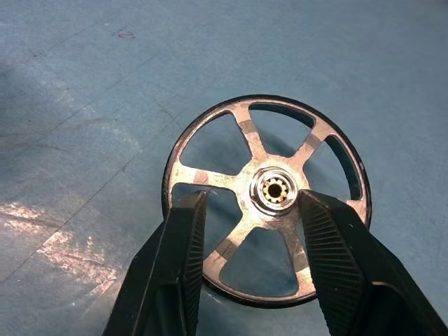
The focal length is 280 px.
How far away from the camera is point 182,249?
2.62 inches

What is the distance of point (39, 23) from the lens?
0.161m

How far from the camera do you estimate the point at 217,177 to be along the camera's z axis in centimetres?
11.3

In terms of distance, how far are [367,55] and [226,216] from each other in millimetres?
204

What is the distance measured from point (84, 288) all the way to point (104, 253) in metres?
0.014

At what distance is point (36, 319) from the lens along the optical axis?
96mm

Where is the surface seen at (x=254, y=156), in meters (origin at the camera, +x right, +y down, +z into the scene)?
(0.013, -0.005, 0.106)

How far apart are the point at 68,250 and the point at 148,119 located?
7.3 centimetres

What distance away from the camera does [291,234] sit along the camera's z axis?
0.328 ft

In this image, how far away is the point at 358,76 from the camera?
0.726 feet

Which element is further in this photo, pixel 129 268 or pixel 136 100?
pixel 136 100

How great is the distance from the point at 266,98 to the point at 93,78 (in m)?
0.100

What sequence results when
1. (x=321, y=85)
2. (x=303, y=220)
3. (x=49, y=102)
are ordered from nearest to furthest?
(x=303, y=220)
(x=49, y=102)
(x=321, y=85)

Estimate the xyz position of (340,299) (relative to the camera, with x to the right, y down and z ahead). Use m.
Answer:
(0.030, 0.033, 0.069)

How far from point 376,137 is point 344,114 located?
0.026 m

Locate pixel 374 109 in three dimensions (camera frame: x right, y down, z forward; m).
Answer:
(0.114, -0.044, 0.205)

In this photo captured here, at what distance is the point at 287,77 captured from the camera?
197 mm

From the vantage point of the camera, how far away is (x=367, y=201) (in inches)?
4.00

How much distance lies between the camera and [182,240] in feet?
0.226

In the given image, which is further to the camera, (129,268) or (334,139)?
(334,139)

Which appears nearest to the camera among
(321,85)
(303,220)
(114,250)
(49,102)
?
(303,220)

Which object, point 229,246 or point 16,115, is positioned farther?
point 16,115

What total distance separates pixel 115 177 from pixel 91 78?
6.3 centimetres
